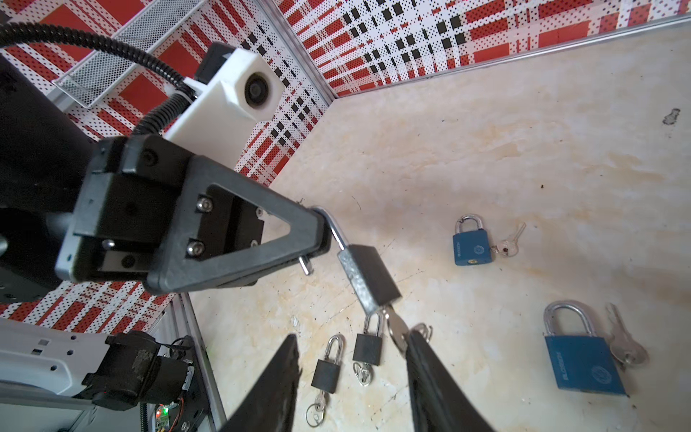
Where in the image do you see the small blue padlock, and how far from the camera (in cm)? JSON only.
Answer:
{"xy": [472, 247], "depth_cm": 27.6}

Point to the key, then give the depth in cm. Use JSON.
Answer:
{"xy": [397, 328], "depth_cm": 9.3}

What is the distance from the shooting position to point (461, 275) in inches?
11.00

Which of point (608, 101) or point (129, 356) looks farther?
point (129, 356)

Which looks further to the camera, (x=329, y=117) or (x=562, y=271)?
(x=329, y=117)

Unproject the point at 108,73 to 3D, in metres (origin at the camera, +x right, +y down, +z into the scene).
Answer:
(-0.501, -0.266, 0.499)

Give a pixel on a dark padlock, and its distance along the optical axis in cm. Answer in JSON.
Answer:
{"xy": [370, 278], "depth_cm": 10.1}

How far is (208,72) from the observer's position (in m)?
0.156

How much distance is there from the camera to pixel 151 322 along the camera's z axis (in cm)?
66.1

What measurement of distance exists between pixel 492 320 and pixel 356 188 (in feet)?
1.018

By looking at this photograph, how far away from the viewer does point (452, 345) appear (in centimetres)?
24.7

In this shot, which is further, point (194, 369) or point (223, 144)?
point (194, 369)

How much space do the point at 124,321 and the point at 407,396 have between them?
847 millimetres

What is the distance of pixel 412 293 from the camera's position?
0.985 ft

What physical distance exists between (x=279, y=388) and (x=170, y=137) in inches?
5.54

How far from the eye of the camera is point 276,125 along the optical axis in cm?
78.8

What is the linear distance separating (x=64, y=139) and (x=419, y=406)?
0.217 metres

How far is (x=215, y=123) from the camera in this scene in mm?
154

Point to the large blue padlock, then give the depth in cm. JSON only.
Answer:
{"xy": [583, 368], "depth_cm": 17.9}

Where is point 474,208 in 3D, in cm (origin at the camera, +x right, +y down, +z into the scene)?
(16.2, -0.3, 31.7)

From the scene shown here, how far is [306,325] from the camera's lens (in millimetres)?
365
